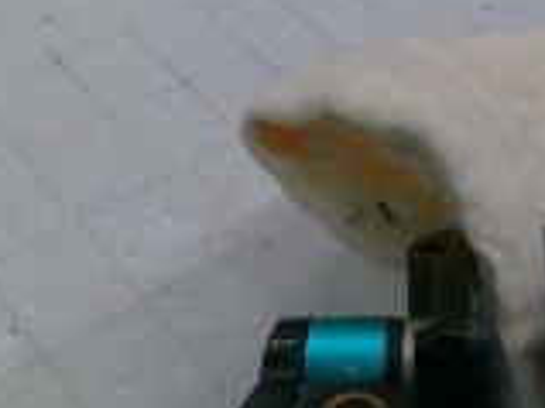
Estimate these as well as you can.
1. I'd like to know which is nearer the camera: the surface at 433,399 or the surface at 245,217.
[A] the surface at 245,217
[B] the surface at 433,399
B
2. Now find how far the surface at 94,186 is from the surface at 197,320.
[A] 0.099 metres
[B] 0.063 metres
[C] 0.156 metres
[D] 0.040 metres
D
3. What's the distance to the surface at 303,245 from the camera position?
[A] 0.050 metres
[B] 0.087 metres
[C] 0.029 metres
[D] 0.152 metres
D
